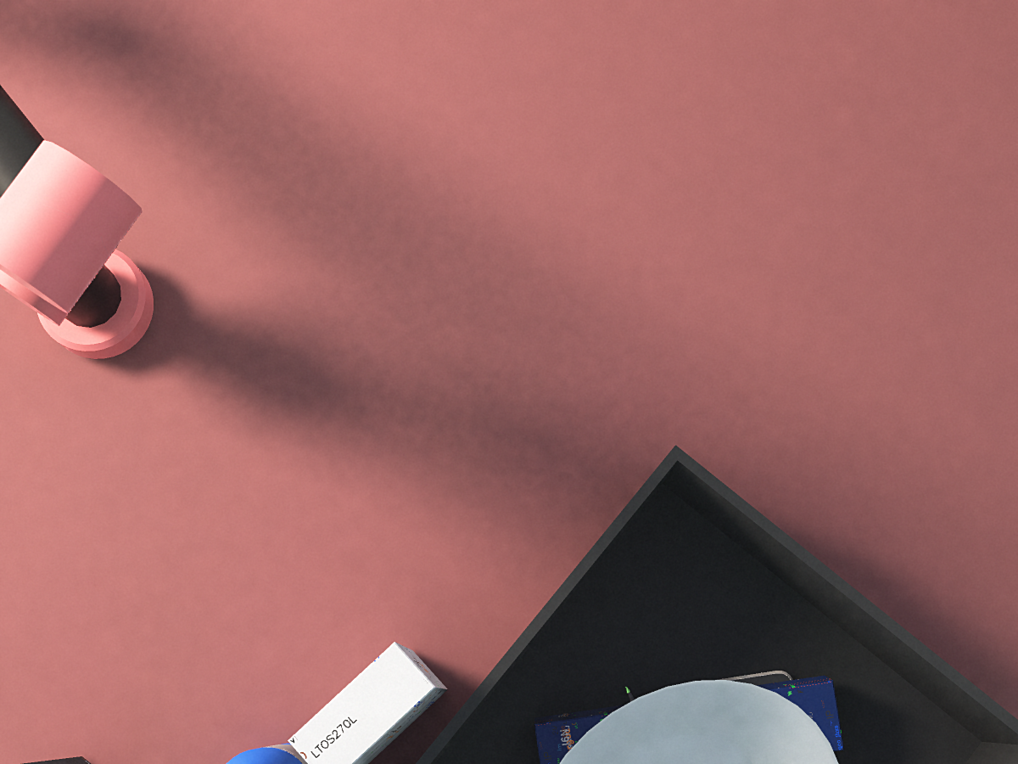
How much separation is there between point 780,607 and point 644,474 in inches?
5.31

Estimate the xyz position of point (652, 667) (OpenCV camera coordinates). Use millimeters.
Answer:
(102, 202, 1167)

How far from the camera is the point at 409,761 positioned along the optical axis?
1159 millimetres

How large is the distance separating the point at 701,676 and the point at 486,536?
0.181 m

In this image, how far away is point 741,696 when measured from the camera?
40.52 inches

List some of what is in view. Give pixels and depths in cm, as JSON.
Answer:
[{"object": "box", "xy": [370, 710], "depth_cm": 99.7}]

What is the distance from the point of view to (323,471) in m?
1.199

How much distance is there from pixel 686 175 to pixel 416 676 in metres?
0.451

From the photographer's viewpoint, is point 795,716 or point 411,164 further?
point 411,164

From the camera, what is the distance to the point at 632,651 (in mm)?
1169

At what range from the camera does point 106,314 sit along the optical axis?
1174mm

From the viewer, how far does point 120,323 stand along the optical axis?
118.5 cm

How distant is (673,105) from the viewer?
1250 millimetres

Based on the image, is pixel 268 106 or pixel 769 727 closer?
pixel 769 727

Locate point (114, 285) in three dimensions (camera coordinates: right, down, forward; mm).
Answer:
(-280, -68, 1172)

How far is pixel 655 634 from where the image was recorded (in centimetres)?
117.2

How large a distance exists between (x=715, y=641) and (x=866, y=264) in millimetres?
301

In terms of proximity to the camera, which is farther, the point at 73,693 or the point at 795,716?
the point at 73,693
